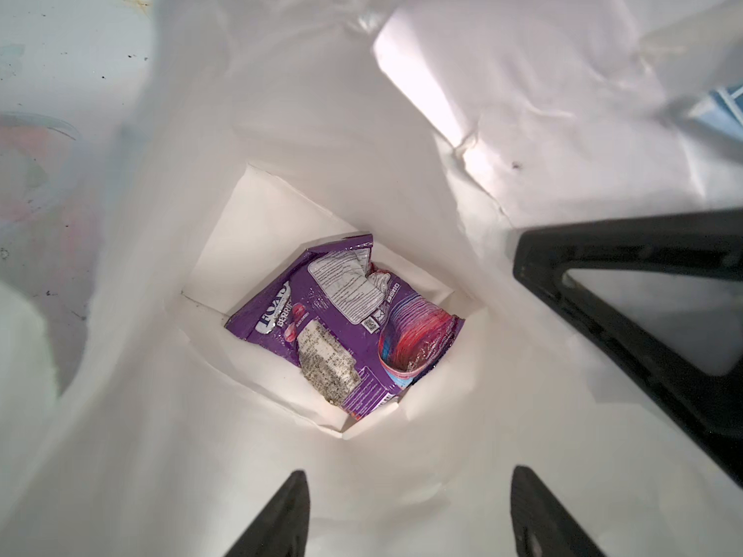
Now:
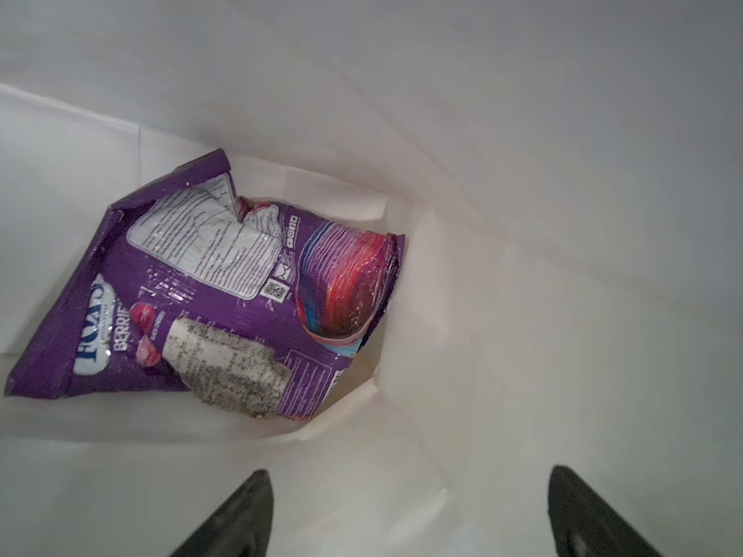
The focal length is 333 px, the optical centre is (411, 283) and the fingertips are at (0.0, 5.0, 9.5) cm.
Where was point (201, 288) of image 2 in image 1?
[331, 307]
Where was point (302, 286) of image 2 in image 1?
[387, 328]
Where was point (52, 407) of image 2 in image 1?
[235, 346]
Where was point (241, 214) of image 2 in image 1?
[368, 273]
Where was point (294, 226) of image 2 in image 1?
[395, 289]
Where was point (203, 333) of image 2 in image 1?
[322, 333]
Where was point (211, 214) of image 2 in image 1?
[352, 268]
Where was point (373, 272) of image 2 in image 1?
[434, 336]
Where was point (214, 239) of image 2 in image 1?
[349, 282]
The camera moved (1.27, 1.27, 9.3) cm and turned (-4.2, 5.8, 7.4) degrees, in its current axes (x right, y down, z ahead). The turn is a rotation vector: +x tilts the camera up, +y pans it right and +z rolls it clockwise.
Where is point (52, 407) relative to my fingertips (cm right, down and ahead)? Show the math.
In image 1: (235, 346)
Lens distortion: small
Corrected for the turn = (235, 346) rotated by (4.2, -5.8, -7.4) degrees = (201, 349)
Shift in x = 201 - 52 = 149 px
Pixels from centre = 201 - 411 = -210 px
Depth = (focal length * move right - pixels from centre * move ahead) / shift = (333 * 1.27 - (-210) * 9.3) / 149 = (422.91 - (-1953)) / 149 = 2375.91 / 149 = 15.9 cm
Right of the camera ~ -17.2 cm
Down from the camera ~ 5.5 cm
Offset = (right, down, depth) - fingertips = (-17.2, 5.5, 15.9) - (0.0, 5.0, 9.5) = (-17.2, 0.5, 6.4) cm
Would the fingertips close on that exact spot? no
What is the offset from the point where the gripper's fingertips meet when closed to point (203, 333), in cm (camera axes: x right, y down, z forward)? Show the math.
In image 1: (322, 333)
Lens distortion: small
Corrected for the turn = (322, 333) rotated by (4.2, -5.8, -7.4) degrees = (292, 323)
Shift in x = 292 - 203 = 89 px
Pixels from centre = 292 - 411 = -119 px
Depth = (focal length * move right - pixels from centre * move ahead) / shift = (333 * 1.27 - (-119) * 9.3) / 89 = (422.91 - (-1106.7)) / 89 = 1529.61 / 89 = 17.2 cm
Right of the camera ~ -10.7 cm
Down from the camera ~ 2.4 cm
Offset = (right, down, depth) - fingertips = (-10.7, 2.4, 17.2) - (0.0, 5.0, 9.5) = (-10.7, -2.6, 7.7) cm
Would the fingertips close on that exact spot? no
